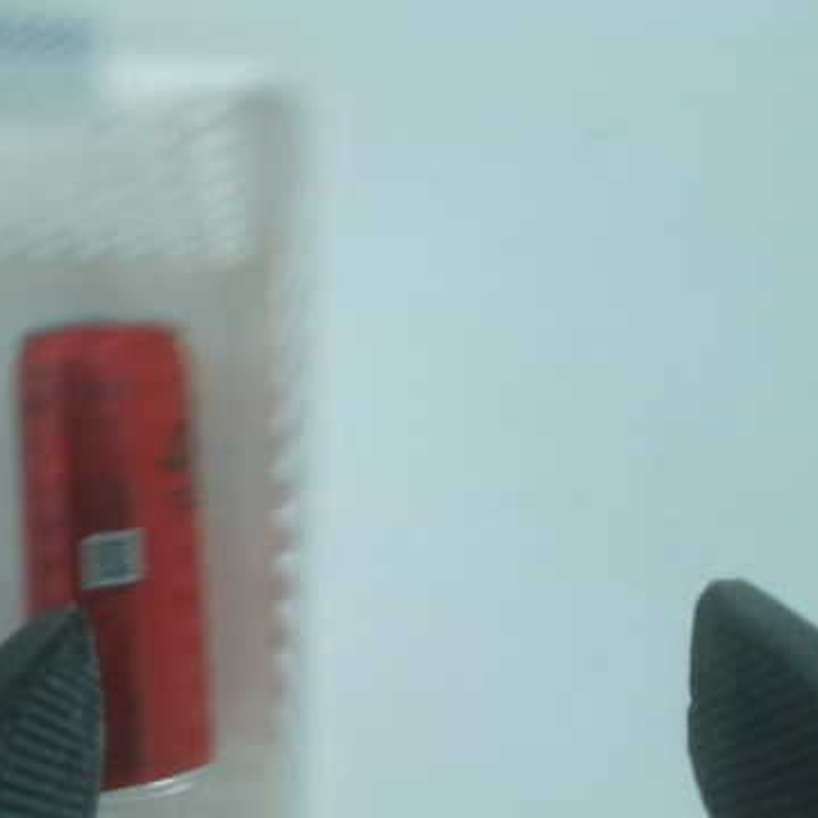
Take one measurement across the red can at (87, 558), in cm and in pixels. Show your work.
True size: about 4.9 cm
Edge pixels: (25, 562), (199, 551)
Size in the image = sqrt((199 - 25)^2 + (562 - 551)^2) = 174 px
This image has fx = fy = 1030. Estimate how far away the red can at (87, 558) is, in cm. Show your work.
Distance from the camera = focal length * true size / size in the image = 1030 * 4.9 / 174 = 29.0 cm
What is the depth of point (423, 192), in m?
0.413
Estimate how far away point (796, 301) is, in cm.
41.5
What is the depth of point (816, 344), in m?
0.412
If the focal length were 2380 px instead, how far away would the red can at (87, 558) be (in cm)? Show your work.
Distance from the camera = focal length * true size / size in the image = 2380 * 4.9 / 174 = 67.0 cm
